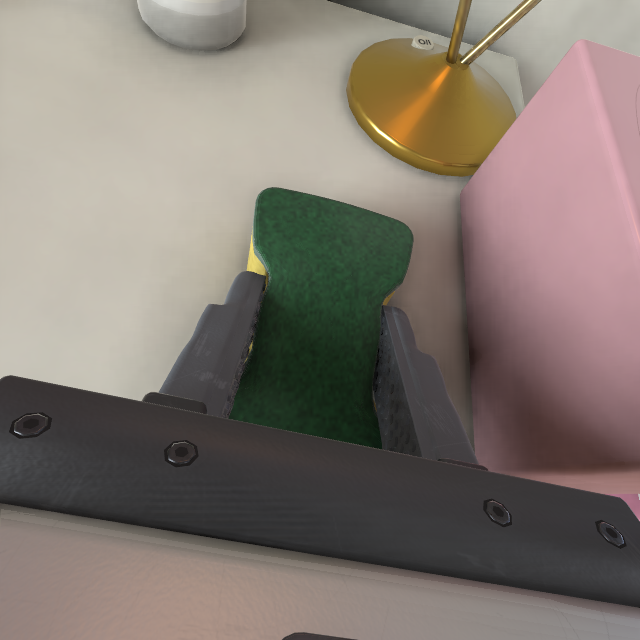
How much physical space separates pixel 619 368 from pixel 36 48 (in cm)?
28.5

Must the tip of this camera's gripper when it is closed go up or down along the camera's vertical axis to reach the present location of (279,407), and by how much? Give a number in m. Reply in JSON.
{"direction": "down", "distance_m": 0.030}

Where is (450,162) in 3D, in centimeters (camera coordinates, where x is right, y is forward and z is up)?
(7.2, 21.5, 8.7)

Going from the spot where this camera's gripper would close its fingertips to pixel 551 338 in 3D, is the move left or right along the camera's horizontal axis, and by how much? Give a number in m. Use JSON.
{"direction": "right", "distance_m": 0.076}

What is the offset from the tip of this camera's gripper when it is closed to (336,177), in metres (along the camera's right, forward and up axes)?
(0.009, 0.052, 0.072)

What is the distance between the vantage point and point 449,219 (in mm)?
209

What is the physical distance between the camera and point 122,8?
0.731ft

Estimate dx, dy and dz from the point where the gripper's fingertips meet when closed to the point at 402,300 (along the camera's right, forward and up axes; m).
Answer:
(0.039, 0.030, 0.006)

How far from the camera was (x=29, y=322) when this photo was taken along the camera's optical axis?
14.5 centimetres

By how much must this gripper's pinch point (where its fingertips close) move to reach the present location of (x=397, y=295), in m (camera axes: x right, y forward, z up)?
(0.037, 0.030, 0.008)

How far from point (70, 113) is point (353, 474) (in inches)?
8.45

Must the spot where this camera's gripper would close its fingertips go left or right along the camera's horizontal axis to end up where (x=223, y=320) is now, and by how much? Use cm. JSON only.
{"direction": "left", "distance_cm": 2.7}

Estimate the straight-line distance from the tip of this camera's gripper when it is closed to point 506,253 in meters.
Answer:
0.082

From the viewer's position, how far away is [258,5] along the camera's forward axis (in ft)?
0.820

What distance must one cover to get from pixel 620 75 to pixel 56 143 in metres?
0.229

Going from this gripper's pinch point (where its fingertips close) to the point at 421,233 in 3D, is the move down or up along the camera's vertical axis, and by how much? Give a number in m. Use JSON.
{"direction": "up", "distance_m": 0.041}

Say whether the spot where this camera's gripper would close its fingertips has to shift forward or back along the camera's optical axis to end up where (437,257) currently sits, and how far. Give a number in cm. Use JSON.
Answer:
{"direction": "forward", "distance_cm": 4.5}

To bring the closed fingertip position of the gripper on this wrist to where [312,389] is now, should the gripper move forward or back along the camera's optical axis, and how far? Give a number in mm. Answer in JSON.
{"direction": "back", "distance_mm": 29}

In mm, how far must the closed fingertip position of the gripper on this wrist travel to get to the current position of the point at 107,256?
91

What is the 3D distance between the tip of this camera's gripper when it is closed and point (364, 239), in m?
0.033
